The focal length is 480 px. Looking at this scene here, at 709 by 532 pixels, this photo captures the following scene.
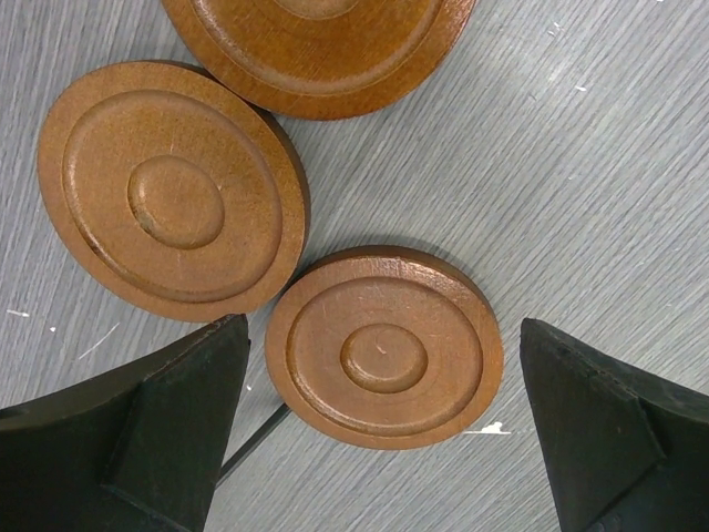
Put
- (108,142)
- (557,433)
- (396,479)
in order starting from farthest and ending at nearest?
1. (396,479)
2. (108,142)
3. (557,433)

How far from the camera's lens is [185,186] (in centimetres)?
20.0

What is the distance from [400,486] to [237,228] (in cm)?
17.4

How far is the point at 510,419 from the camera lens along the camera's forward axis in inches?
9.37

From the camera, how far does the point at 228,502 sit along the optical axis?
0.975 ft

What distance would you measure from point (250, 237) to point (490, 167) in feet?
0.332

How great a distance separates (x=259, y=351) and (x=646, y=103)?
0.198 metres

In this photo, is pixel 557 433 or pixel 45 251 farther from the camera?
pixel 45 251

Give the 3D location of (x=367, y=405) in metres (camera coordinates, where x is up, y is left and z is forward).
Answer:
(-0.068, -0.007, 0.235)

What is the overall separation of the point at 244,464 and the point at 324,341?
0.362 ft

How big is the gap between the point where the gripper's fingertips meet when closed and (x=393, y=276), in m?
0.054

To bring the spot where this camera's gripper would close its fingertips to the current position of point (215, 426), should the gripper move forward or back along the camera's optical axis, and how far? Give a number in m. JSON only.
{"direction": "back", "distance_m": 0.024}

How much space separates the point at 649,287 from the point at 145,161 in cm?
21.5

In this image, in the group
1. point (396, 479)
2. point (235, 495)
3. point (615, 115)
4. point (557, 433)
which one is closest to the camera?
point (557, 433)

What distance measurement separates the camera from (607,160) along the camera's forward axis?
0.574 ft

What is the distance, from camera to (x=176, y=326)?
0.240 meters

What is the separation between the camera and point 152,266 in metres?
0.216

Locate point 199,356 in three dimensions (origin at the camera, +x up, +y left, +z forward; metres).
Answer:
(-0.021, 0.036, 0.115)

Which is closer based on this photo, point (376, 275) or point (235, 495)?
point (376, 275)

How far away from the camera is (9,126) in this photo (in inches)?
8.09

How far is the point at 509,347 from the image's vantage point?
0.219 m

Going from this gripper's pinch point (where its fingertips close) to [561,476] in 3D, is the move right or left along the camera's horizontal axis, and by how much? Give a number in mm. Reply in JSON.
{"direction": "right", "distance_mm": 41}

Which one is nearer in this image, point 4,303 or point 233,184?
point 233,184

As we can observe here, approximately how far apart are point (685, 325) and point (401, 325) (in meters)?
0.126

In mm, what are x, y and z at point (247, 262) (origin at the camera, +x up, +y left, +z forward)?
(2, 45, 208)

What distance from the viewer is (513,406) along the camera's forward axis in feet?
0.767

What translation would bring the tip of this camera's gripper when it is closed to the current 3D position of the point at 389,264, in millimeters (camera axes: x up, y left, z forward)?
(19, -6, 49)
